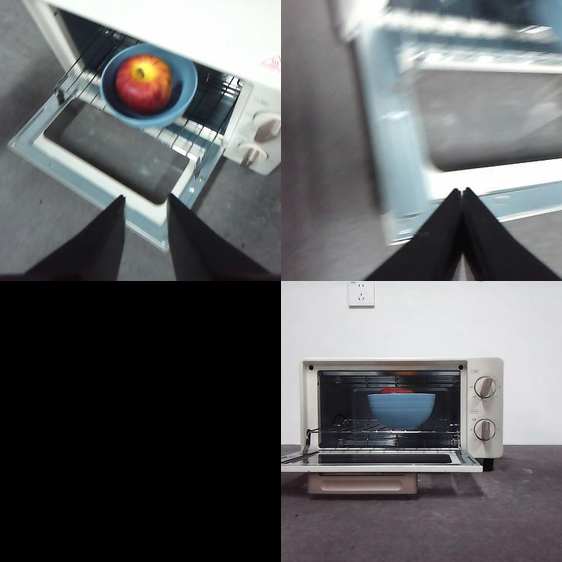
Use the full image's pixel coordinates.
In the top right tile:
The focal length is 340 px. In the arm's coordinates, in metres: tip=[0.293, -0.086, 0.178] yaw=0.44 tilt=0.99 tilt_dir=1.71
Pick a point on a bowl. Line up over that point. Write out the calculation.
Bowl: pixel (552, 15)
Going straight down, the gripper lands at: (374, 265)
Offset right in the picture ≈ 0.120 m
Offset up in the picture ≈ 0.211 m
Picture right, in the arm's axes = (cos(yaw), sin(yaw)) = (cos(0.44), sin(0.44)) = (0.905, 0.426)
Picture up, in the arm's axes = (-sin(yaw), cos(yaw)) = (-0.426, 0.905)
Move = offset right · picture right + offset up · picture up = 0.120 · (0.905, 0.426) + 0.211 · (-0.426, 0.905) = (0.019, 0.242) m
Target = tip + move = (0.293, -0.086) + (0.019, 0.242) = (0.312, 0.156) m
Distance to move = √(0.019² + 0.242²) = 0.243 m
Already lined up (within 0.02 m)? 0.243 ≥ 0.02, so no
